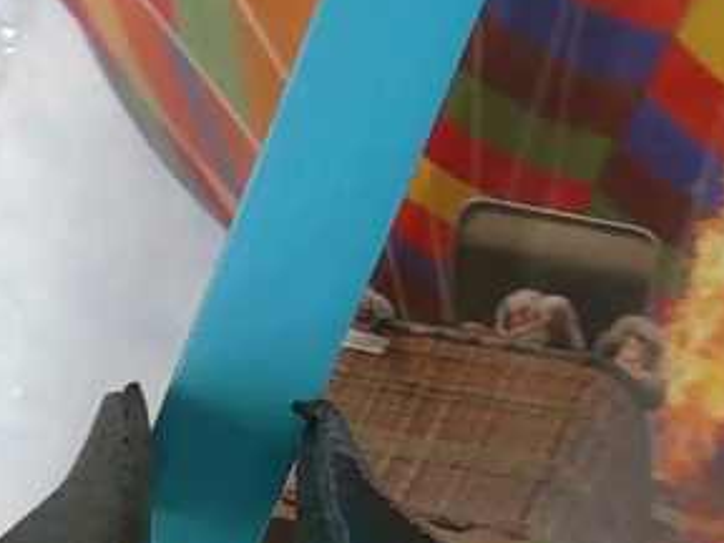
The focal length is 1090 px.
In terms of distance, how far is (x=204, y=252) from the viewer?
0.218m

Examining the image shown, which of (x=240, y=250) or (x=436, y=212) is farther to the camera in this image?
(x=436, y=212)

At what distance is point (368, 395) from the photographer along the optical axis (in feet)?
0.730

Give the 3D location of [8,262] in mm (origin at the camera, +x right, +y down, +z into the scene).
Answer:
(-72, -2, 215)

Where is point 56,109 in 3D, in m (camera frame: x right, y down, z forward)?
(-0.062, -0.033, 0.214)

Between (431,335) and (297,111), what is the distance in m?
0.099

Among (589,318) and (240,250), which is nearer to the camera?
(240,250)

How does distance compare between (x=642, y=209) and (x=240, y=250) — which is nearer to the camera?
(x=240, y=250)

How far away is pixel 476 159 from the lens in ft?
0.732

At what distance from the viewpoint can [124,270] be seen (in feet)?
0.711

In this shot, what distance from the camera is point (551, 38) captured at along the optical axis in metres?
0.224

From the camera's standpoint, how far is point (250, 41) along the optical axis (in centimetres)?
21.7

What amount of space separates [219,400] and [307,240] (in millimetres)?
23

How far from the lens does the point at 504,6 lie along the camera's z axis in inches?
8.76

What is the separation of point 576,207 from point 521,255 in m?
0.015

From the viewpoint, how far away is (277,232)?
133mm

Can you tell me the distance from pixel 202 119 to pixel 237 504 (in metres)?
0.102

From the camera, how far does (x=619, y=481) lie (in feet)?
0.747

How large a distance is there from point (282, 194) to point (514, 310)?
4.00 inches

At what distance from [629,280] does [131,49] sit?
0.111m

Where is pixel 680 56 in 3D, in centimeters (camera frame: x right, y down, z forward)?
(6.3, -4.3, 22.6)
